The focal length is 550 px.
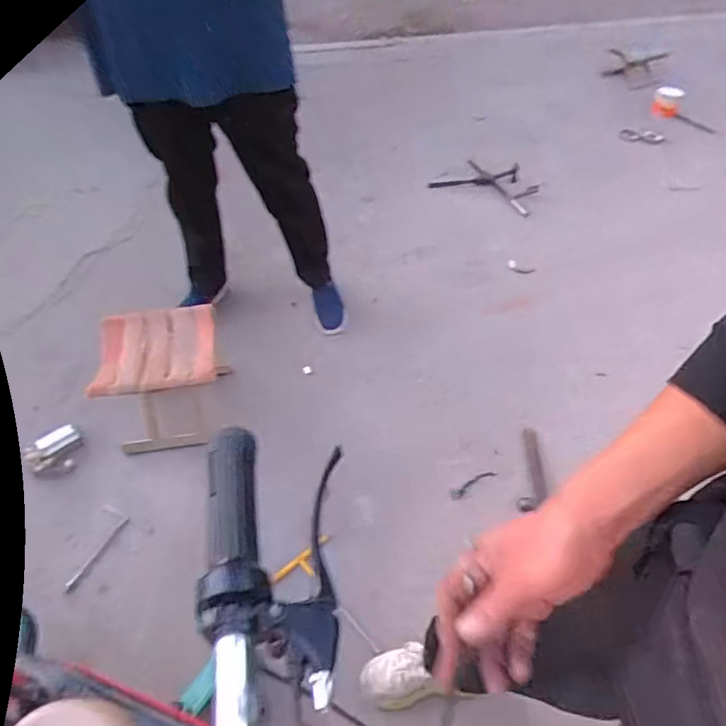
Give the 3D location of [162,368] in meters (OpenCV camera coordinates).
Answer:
(-0.464, 0.012, 1.269)

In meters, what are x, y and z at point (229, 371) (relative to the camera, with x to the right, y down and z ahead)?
(-0.369, 0.022, 1.517)

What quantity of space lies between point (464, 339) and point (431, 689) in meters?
0.981

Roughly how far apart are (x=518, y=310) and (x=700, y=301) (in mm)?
654

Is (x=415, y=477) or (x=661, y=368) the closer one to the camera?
(x=415, y=477)

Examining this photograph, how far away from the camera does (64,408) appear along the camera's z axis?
4.888ft

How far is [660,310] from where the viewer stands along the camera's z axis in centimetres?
183.6

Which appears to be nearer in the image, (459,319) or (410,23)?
(459,319)

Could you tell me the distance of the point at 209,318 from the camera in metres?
1.326

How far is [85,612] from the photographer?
3.851 ft

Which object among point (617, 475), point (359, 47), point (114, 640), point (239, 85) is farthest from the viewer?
point (359, 47)

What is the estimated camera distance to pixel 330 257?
165.0 cm

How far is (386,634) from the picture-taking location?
1.208 metres

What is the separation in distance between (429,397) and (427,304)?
306 millimetres

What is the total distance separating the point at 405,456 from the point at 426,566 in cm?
26.5

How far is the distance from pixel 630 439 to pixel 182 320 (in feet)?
3.695

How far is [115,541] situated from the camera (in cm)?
124.2

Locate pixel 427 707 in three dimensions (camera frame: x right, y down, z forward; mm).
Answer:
(124, 662, 1055)

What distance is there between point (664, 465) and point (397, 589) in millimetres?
1005

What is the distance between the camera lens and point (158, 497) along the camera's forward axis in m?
1.317

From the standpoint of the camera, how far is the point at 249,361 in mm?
1546

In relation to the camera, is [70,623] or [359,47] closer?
[70,623]

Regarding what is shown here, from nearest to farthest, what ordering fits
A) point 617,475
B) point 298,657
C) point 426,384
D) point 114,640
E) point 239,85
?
point 298,657
point 617,475
point 239,85
point 114,640
point 426,384
